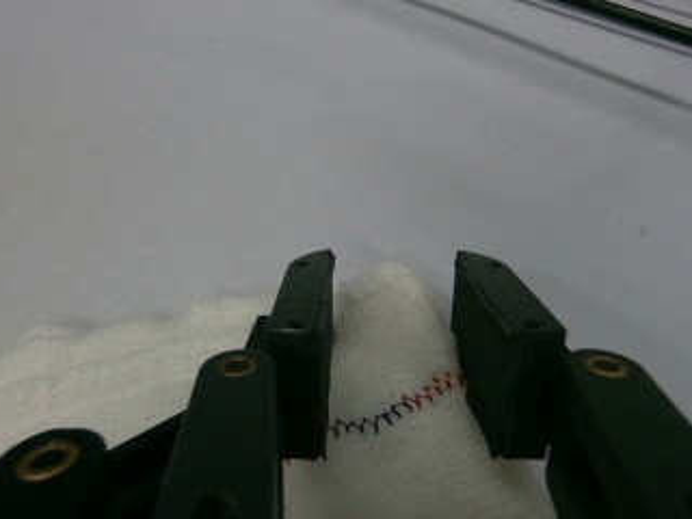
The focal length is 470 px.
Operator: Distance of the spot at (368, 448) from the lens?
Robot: 8.6 cm
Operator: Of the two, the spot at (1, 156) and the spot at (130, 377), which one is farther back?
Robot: the spot at (1, 156)
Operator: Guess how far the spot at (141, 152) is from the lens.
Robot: 15.3 cm
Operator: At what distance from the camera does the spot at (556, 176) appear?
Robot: 13.2 cm
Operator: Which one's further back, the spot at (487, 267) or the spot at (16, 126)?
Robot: the spot at (16, 126)
